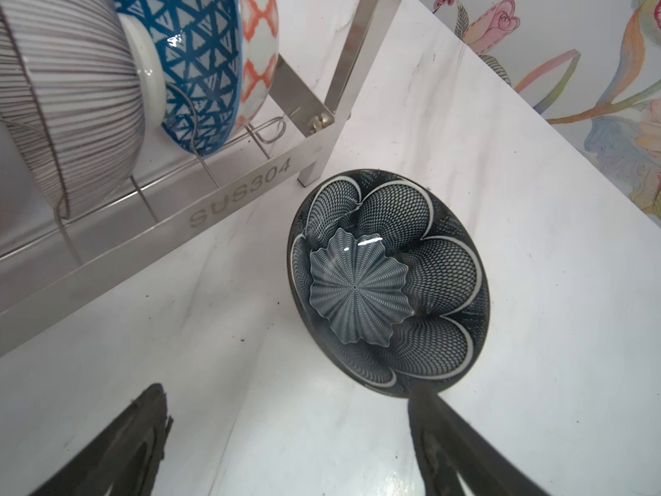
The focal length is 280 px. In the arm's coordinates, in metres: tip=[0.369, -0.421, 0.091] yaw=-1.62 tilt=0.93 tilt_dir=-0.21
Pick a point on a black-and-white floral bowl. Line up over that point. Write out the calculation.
Black-and-white floral bowl: pixel (390, 286)
Going straight down, the gripper lands at: (258, 394)
Error right in the image ~ 0.086 m
Error up in the image ~ 0.060 m
Image right, in the arm's axes = (cos(yaw), sin(yaw)) = (cos(-1.62), sin(-1.62)) = (-0.049, -0.999)
Image up, in the arm's axes = (-sin(yaw), cos(yaw)) = (0.999, -0.049)
Move = error right * image right + error up * image up = 0.086 * (-0.049, -0.999) + 0.060 * (0.999, -0.049) = (0.056, -0.089) m
New position = tip + move = (0.369, -0.421) + (0.056, -0.089) = (0.425, -0.510) m
Length of the move = sqrt(0.056**2 + (-0.089)**2) = 0.105 m
Lined up to begin with (within 0.02 m)? 0.105 >= 0.02, so no
